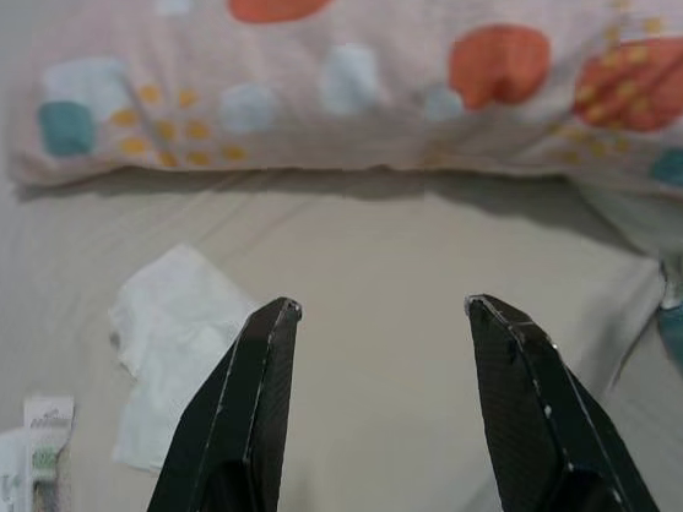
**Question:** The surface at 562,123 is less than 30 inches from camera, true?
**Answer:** yes

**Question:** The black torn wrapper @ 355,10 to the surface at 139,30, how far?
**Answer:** no black torn wrapper in view

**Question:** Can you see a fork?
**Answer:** no

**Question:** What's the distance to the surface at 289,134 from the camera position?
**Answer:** 13.2 inches

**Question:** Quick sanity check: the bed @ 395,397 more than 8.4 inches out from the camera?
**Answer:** yes

